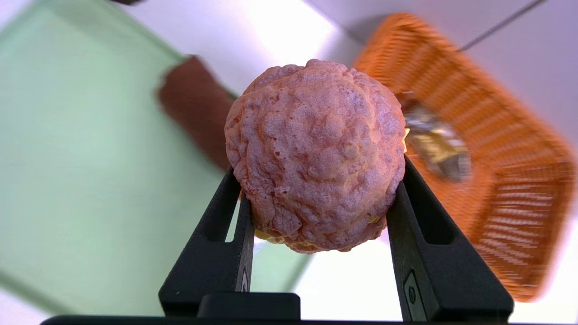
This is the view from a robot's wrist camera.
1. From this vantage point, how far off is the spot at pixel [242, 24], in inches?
13.9 inches
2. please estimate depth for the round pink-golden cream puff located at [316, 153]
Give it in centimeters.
8.2 centimeters
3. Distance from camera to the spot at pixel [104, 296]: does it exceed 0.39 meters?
No
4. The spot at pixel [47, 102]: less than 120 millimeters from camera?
No
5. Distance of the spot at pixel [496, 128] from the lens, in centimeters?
34.9 centimeters
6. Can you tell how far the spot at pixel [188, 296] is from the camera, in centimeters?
6.2 centimeters
